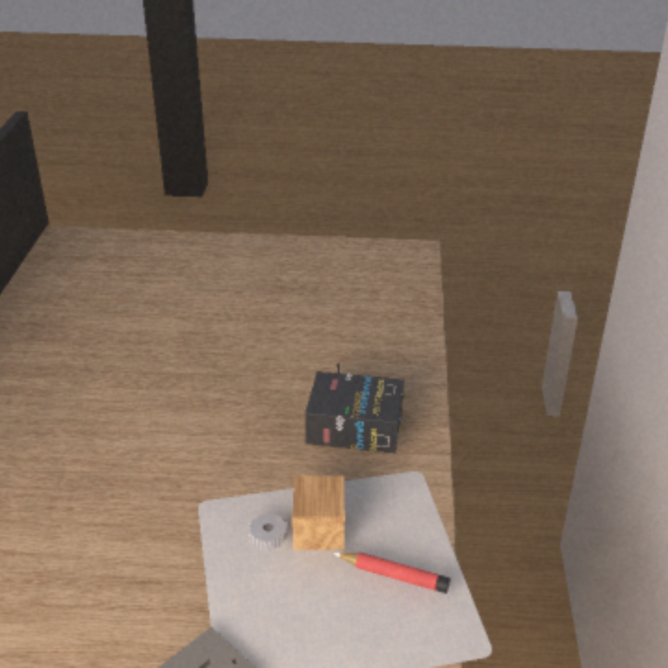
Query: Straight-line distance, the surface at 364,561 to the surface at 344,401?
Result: Around 10 inches.
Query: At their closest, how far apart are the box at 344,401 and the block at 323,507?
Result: Around 4 inches.
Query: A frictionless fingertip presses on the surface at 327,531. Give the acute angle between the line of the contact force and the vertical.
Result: Around 90 degrees.
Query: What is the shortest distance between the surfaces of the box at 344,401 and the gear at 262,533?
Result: Around 6 inches.
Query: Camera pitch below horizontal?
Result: Around 35 degrees.
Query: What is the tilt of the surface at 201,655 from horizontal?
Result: Around 4 degrees.
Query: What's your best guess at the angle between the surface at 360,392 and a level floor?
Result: Around 0 degrees.
